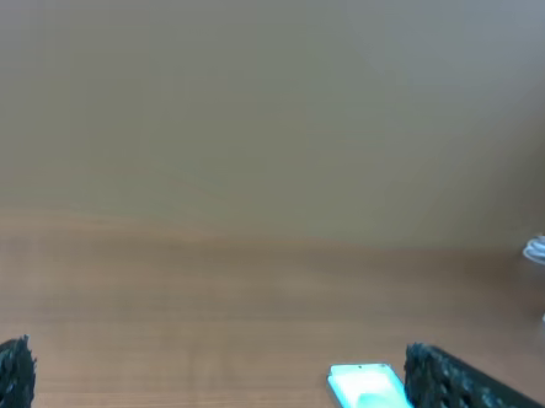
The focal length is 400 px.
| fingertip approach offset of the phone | 193 mm |
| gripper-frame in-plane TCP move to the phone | 131 mm right; 230 mm down |
